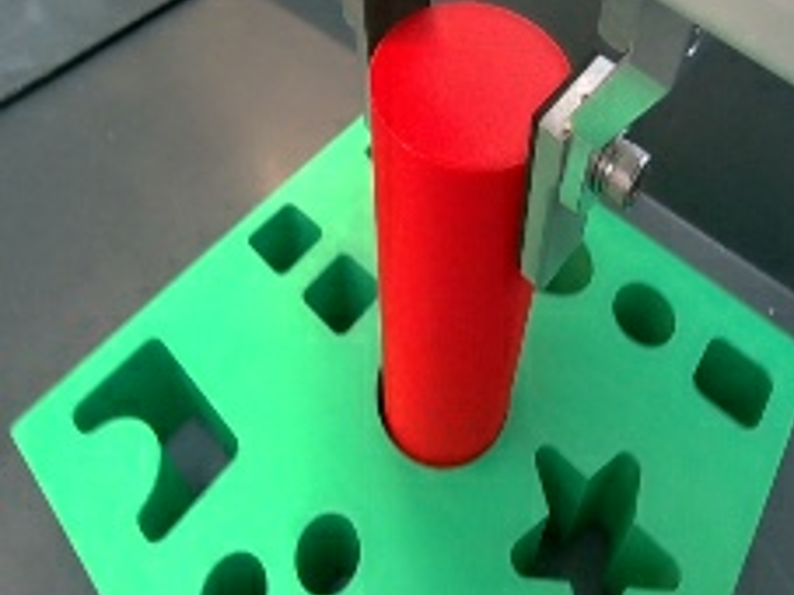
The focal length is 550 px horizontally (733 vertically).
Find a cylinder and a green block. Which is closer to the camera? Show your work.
Cylinder: pixel (456, 89), depth ≈ 13.3 cm
Green block: pixel (187, 540), depth ≈ 18.7 cm
Compare the depths: 13.3 < 18.7
Closer to the camera: cylinder
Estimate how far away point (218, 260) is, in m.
0.25
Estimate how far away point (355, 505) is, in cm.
19.3
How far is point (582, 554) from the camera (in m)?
0.23
